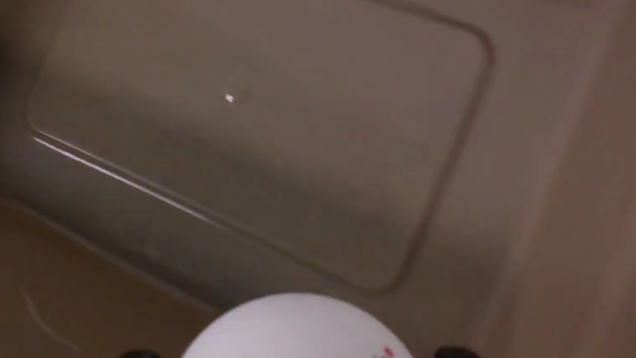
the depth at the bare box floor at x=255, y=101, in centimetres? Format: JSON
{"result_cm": 30.5}

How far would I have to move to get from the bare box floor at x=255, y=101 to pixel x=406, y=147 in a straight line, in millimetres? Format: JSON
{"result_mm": 64}

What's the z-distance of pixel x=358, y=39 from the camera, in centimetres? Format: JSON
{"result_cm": 29.7}

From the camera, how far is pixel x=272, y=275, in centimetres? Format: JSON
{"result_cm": 29.4}

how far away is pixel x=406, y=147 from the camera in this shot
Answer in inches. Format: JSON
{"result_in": 11.3}

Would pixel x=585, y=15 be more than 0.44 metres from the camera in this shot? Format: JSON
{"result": false}

